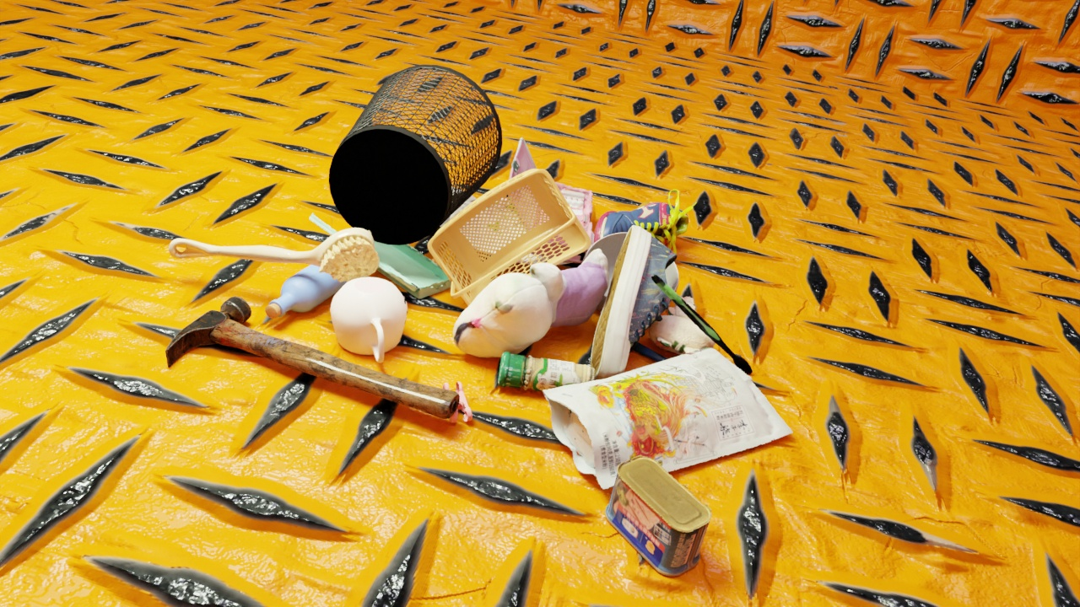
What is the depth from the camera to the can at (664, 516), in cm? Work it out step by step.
Edge pixels: (615, 480), (699, 555)
True size across the view ~ 10.5 cm
Apparent size = sqrt((699 - 615)**2 + (555 - 480)**2) = 113 px
Focal length ~ 770 px
Depth = focal length * true size / apparent size = 770 * 10.5 / 113 = 71.5 cm
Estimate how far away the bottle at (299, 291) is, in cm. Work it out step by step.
Edge pixels: (268, 316), (330, 275)
True size across the view ~ 9.5 cm
Apparent size = sqrt((330 - 268)**2 + (316 - 275)**2) = 74 px
Depth = focal length * true size / apparent size = 770 * 9.5 / 74 = 98.9 cm
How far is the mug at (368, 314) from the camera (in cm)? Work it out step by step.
Edge pixels: (377, 276), (377, 362)
True size across the view ~ 10.1 cm
Apparent size = 362 - 276 = 86 px
Depth = focal length * true size / apparent size = 770 * 10.1 / 86 = 90.4 cm
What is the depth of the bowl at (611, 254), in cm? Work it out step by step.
Edge pixels: (604, 237), (674, 287)
True size across the view ~ 12.0 cm
Apparent size = sqrt((674 - 604)**2 + (287 - 237)**2) = 86 px
Depth = focal length * true size / apparent size = 770 * 12.0 / 86 = 107.4 cm
